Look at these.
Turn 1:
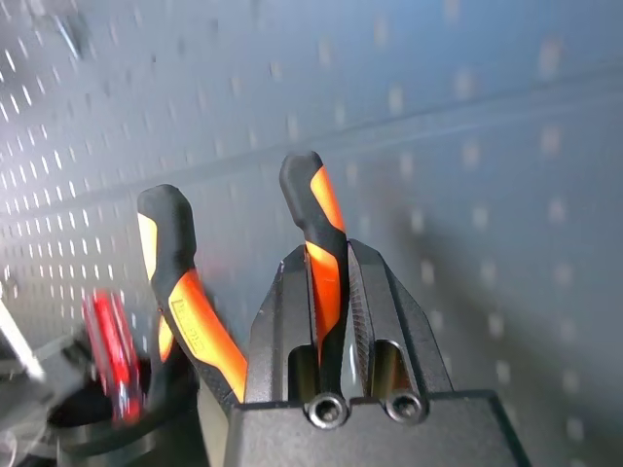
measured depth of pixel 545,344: 16 centimeters.
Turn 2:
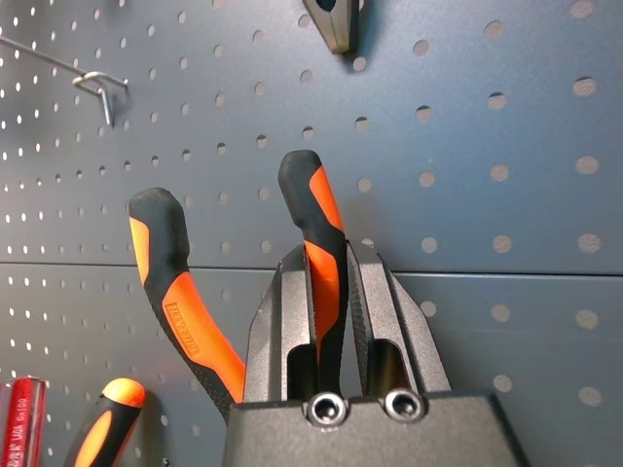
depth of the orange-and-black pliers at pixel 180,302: 11 centimeters.
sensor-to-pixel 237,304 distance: 21 centimeters.
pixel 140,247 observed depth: 11 centimeters.
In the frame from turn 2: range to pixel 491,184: 16 centimeters.
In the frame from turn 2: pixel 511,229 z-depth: 16 centimeters.
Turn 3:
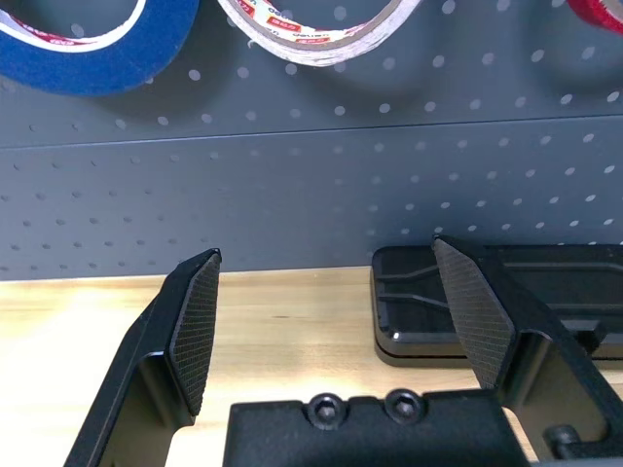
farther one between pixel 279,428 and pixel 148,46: Pixel 148,46.
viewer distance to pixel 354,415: 6 centimeters.
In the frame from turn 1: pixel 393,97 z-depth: 17 centimeters.
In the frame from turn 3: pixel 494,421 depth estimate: 6 centimeters.
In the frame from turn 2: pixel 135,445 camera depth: 26 centimeters.
